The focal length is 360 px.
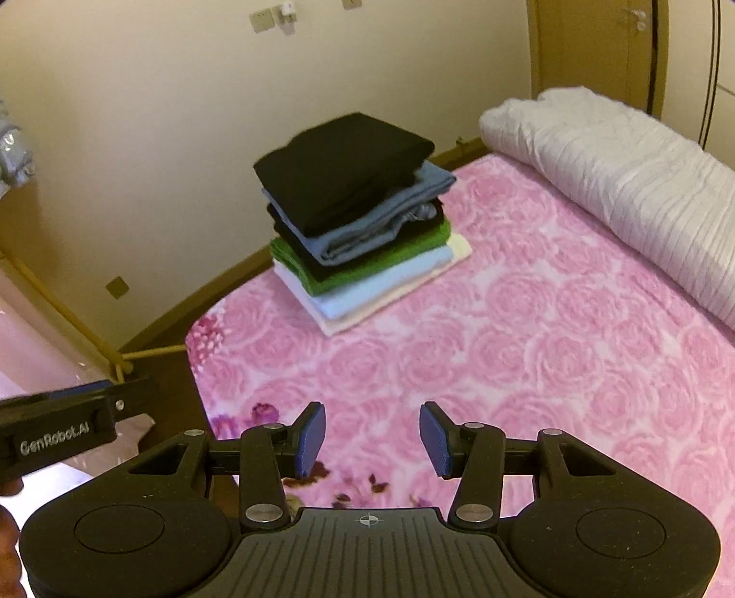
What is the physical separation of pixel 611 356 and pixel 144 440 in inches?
61.67

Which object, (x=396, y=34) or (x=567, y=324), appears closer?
(x=567, y=324)

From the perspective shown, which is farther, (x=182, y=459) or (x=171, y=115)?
(x=171, y=115)

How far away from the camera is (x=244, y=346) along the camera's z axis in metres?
0.610

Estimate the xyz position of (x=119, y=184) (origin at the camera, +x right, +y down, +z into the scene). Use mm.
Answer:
(-1018, -490, 1161)

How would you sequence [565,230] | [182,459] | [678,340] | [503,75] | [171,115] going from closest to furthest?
[182,459]
[678,340]
[565,230]
[171,115]
[503,75]

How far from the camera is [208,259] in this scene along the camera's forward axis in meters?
1.627

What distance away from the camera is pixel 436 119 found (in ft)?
6.328

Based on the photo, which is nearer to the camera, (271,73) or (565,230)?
(565,230)

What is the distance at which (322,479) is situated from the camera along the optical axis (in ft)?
1.460

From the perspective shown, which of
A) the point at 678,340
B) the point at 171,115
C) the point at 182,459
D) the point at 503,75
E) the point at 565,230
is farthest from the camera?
the point at 503,75

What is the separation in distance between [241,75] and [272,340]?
1238 mm

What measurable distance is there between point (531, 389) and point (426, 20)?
6.333ft

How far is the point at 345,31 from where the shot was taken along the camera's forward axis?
132.8 cm

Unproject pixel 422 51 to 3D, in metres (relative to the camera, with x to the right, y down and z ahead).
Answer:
(0.292, -1.357, 1.596)

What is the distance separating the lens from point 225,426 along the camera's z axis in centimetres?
52.2

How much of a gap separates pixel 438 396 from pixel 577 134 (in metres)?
0.703

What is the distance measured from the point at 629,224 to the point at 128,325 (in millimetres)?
1993

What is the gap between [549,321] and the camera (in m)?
0.535

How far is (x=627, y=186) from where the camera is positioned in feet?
1.878

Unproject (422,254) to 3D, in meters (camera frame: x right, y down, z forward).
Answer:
(0.101, -0.082, 0.654)

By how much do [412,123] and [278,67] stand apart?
0.863 m

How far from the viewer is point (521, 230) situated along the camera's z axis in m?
0.678
